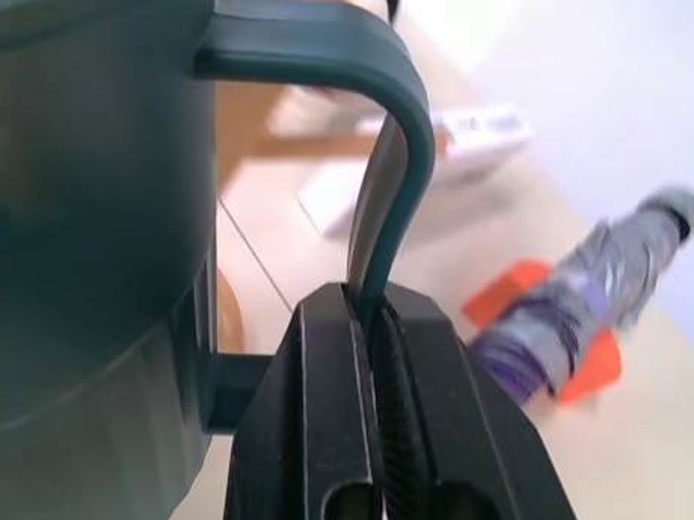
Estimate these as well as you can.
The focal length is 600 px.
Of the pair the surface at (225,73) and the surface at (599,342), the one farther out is the surface at (599,342).
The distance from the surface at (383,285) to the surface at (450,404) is 2 cm.
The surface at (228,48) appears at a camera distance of 6 cm.
